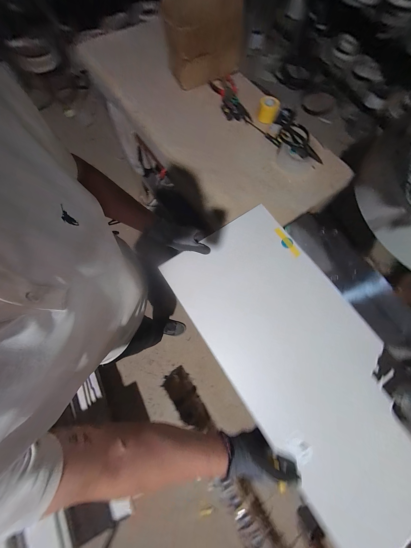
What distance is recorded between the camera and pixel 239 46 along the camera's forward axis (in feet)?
2.357

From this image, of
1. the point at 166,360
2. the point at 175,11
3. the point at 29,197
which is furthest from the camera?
the point at 166,360

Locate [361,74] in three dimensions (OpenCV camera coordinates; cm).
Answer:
(132.0, -168.6, 155.6)

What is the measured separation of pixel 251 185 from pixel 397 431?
75.1cm

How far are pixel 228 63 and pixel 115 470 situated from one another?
4.116ft

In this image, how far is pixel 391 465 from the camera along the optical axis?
0.413 metres

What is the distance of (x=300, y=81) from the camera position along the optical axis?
76.31 inches

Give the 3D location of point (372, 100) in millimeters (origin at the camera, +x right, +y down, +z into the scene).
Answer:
(1426, -1482, 1569)

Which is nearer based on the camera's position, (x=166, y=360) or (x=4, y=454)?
(x=4, y=454)

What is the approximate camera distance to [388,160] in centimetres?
73.8

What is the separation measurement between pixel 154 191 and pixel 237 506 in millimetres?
1607

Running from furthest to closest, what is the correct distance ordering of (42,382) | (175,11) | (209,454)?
(175,11), (209,454), (42,382)

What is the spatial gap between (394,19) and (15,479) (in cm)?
248.3

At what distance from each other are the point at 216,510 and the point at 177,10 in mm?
2594

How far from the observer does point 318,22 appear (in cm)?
156.1

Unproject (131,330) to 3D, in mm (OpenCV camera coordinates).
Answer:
(-210, 160, 524)

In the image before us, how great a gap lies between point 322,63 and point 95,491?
295.1 centimetres

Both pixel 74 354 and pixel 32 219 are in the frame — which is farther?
pixel 74 354

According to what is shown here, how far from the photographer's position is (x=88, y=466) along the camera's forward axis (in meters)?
0.271

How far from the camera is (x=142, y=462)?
1.009 feet

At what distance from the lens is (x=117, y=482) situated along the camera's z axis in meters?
0.281

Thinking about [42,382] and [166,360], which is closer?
[42,382]

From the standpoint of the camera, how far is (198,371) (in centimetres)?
132.1
